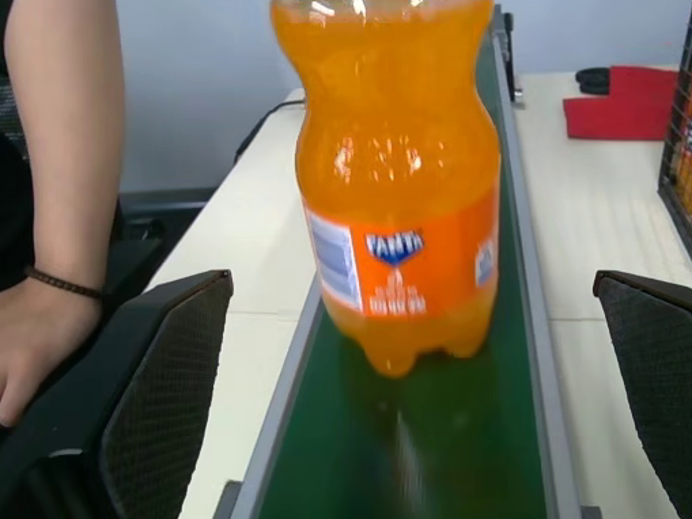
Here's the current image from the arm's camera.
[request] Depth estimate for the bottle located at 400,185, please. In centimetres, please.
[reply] 14.7
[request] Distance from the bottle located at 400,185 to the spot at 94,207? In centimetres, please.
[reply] 36.6
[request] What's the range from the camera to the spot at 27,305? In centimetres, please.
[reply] 41.8
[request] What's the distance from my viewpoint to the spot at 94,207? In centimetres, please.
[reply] 44.0
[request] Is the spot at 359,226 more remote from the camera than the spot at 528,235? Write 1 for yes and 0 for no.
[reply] 0
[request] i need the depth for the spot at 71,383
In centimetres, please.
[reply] 6.4
